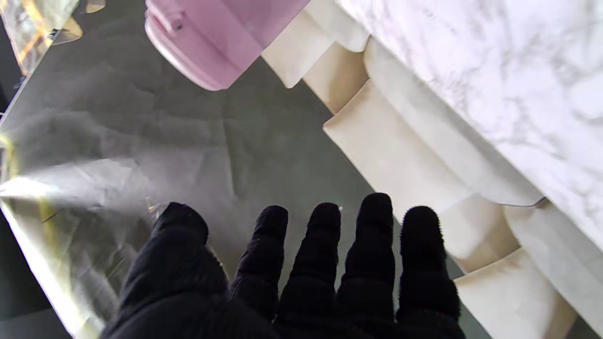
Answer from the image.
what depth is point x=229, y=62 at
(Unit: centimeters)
The depth is 16.3 centimeters.

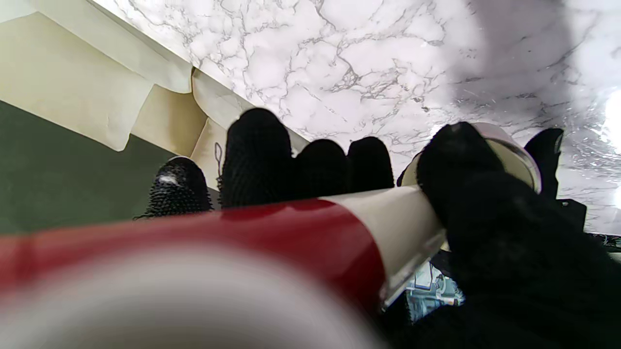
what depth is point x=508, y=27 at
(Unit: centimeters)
The depth is 23.4 centimeters.

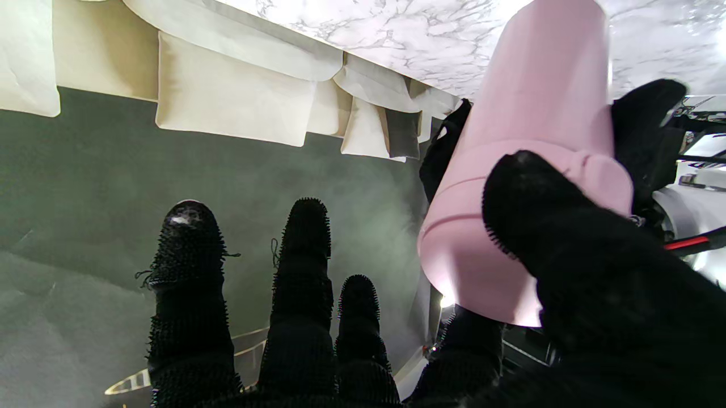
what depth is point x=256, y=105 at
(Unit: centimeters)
The depth is 62.5 centimeters.

